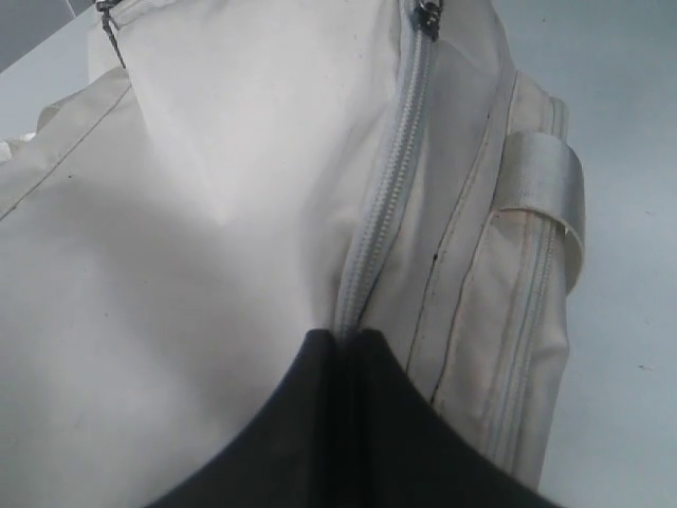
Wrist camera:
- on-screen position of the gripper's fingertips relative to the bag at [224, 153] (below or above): Below
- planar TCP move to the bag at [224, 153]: Left: 0.053 metres; up: 0.021 metres
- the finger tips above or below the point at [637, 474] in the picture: Above
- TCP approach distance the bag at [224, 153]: 0.133 metres
